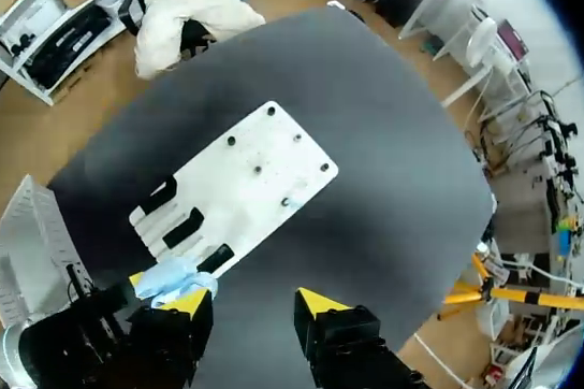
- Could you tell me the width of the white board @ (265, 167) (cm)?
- Roughly 16 cm
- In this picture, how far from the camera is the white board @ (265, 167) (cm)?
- Roughly 33 cm
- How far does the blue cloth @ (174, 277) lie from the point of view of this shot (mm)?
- Roughly 136 mm
